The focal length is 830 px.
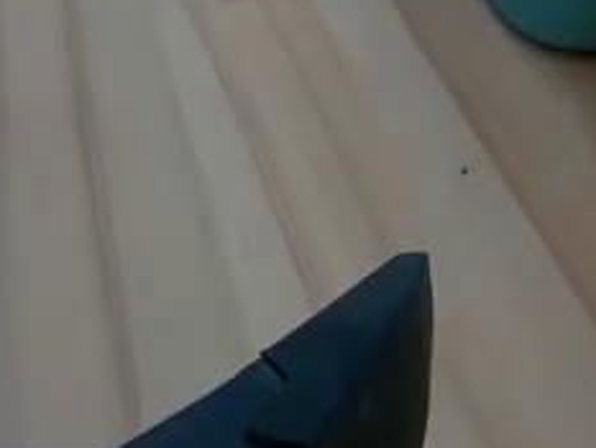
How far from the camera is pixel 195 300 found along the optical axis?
0.176 metres

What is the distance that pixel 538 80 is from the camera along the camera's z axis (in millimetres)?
229

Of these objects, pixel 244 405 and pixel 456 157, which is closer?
pixel 244 405

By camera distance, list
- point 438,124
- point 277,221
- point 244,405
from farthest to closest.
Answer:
point 438,124
point 277,221
point 244,405

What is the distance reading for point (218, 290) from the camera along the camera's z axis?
178mm

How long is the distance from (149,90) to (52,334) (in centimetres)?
6.9

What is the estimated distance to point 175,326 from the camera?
17.2cm

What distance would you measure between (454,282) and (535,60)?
88mm

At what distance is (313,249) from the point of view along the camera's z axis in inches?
7.32

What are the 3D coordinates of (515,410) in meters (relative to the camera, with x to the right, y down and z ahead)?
(0.043, 0.037, 0.163)

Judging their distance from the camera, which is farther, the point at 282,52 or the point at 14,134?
the point at 282,52

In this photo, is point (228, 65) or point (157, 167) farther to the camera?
point (228, 65)

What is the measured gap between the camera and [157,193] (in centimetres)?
19.4

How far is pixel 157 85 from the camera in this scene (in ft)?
0.710

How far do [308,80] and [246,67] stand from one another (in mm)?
16

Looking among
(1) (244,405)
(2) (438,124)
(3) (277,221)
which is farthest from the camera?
(2) (438,124)

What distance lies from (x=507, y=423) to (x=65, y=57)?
5.48 inches

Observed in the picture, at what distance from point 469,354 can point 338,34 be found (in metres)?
0.106

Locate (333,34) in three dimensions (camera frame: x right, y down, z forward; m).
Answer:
(0.010, -0.053, 0.235)

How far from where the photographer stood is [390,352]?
0.083 meters

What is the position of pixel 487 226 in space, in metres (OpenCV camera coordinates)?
(0.044, 0.001, 0.193)

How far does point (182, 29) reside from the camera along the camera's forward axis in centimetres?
23.1

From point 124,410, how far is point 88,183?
0.183 feet
